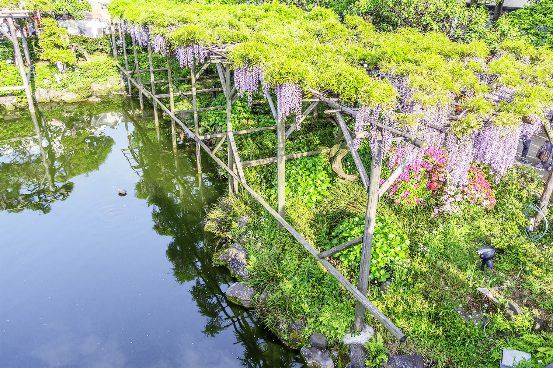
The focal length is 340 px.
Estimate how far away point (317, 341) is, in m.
4.852
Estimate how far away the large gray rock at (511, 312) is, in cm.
443.4
